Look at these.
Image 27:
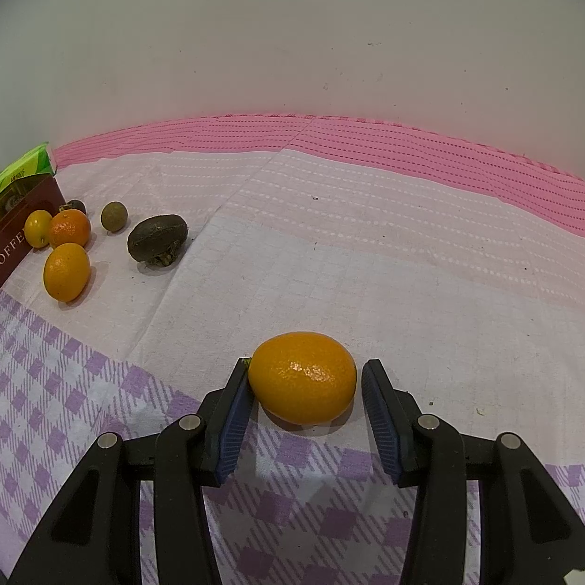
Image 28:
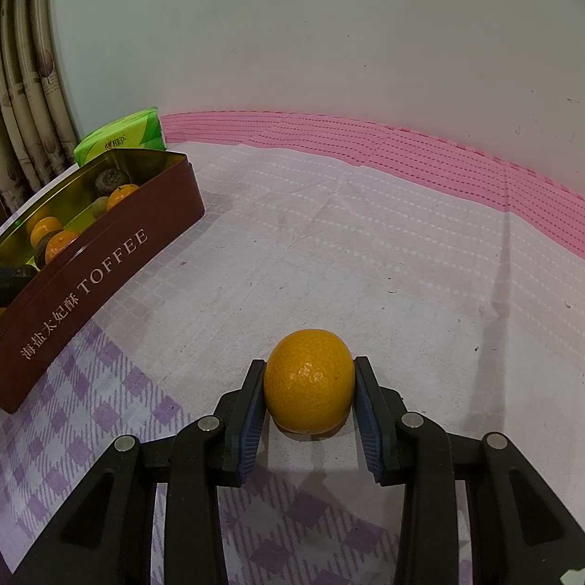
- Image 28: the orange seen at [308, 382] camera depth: 9.4cm
